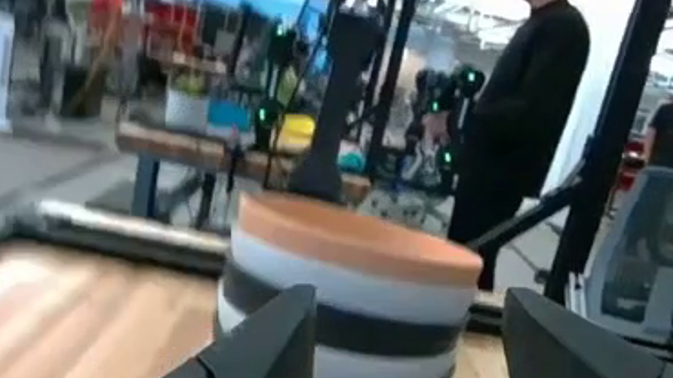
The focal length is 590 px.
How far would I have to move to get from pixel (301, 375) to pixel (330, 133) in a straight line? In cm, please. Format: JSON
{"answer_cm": 70.5}
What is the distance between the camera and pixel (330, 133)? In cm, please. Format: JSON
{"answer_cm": 78.9}
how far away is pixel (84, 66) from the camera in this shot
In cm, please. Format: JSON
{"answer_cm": 550.5}
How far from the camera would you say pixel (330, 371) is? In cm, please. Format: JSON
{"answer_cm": 27.8}
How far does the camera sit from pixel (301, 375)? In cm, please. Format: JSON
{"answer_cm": 9.1}
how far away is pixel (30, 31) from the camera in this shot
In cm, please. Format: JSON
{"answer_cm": 541.5}
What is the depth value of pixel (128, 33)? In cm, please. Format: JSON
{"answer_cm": 543.4}
